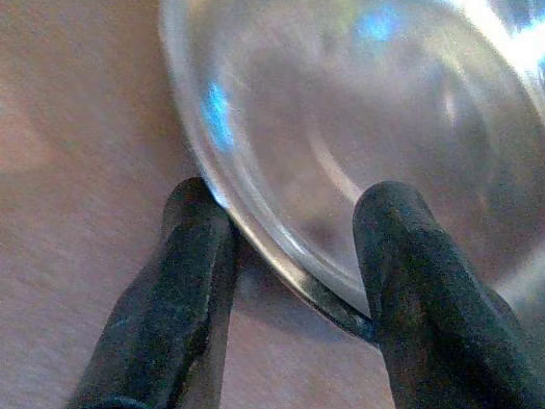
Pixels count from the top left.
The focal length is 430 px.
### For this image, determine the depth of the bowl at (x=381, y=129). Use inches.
Around 5.8 inches.

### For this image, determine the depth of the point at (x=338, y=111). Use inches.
Around 5.6 inches.

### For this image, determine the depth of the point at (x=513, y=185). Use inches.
Around 6.4 inches.

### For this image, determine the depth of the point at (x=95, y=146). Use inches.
Around 4.4 inches.

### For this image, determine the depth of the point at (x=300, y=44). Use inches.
Around 5.6 inches.

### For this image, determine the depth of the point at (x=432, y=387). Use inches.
Around 2.4 inches.

